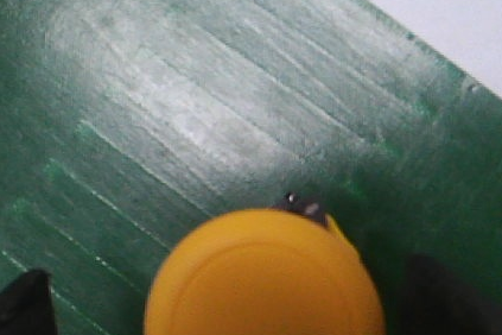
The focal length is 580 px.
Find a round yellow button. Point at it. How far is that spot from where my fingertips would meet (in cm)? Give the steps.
Where the fingertips would meet: pixel (236, 309), depth: about 11.7 cm
Round yellow button: pixel (264, 326), depth: about 10.5 cm
Ahead = object depth - fingertip depth = 10.5 - 11.7 = -1.2 cm
Right of the fingertips: about 0.5 cm
Down from the fingertips: about 0.0 cm
Total distance = sqrt(ahead^2 + right^2 + down^2) = sqrt((-1.2)^2 + 0.5^2 + 0.0^2) = 1.3 cm
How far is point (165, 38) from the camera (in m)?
0.173
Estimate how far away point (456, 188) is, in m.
0.160
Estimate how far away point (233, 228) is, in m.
0.111
